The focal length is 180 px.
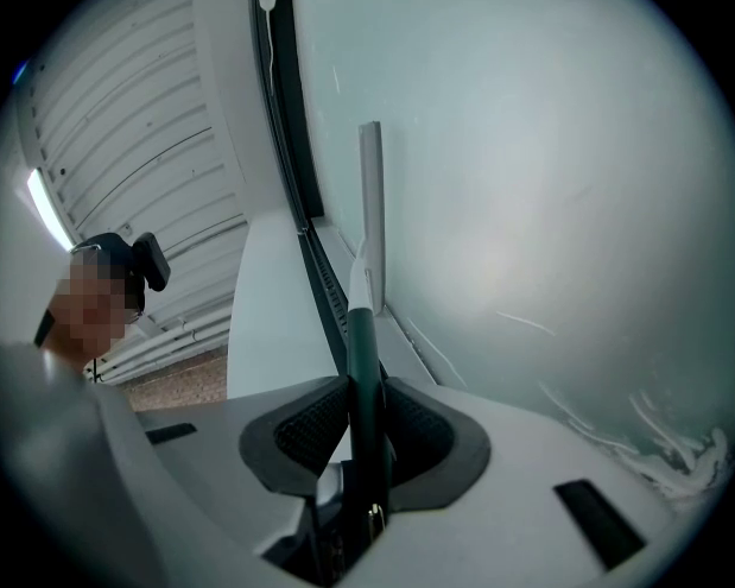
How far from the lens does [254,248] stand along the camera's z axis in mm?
650

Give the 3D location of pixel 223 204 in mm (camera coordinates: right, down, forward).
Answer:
(-1139, -702, 1119)

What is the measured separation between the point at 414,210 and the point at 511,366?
14.6 cm

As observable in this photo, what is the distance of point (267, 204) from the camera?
1093 millimetres

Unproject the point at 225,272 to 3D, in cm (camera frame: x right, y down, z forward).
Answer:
(-137.6, -20.6, 147.6)

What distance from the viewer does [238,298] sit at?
466 mm

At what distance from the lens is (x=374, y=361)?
0.105 meters

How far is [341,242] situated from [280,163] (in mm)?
296

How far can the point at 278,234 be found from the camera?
706 mm

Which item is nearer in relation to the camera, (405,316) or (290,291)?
(405,316)

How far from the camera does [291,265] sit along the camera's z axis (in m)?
0.543

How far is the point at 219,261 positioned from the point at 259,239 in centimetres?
113.9

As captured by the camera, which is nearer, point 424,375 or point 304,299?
point 424,375

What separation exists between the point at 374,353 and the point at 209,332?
2.019 m

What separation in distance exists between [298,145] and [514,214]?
58.1cm

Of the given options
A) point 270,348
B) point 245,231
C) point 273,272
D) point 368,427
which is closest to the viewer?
point 368,427

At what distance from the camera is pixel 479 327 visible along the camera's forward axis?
4.82 inches

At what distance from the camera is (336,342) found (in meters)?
0.312

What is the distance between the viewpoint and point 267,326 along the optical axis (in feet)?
1.291

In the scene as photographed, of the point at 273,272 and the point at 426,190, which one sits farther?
the point at 273,272

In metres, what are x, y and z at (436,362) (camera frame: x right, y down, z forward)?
(0.082, 0.083, 0.199)

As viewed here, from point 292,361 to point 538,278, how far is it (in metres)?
0.380

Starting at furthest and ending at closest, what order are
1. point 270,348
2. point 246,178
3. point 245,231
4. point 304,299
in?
point 245,231 → point 246,178 → point 304,299 → point 270,348
